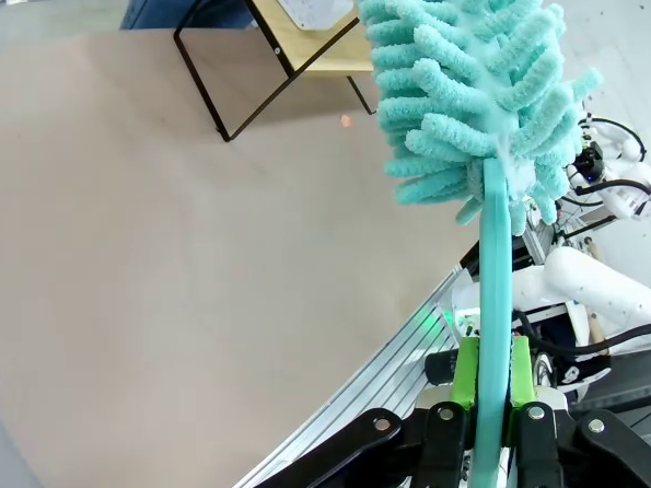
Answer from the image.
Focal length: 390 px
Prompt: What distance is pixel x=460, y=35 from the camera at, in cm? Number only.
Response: 12.6

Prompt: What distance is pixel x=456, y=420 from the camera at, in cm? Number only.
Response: 9.5

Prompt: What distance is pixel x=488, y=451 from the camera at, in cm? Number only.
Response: 10.1

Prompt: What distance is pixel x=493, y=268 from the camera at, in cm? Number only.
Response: 11.4

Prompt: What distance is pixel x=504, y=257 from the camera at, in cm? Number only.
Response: 11.4

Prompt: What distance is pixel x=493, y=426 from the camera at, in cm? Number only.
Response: 10.2

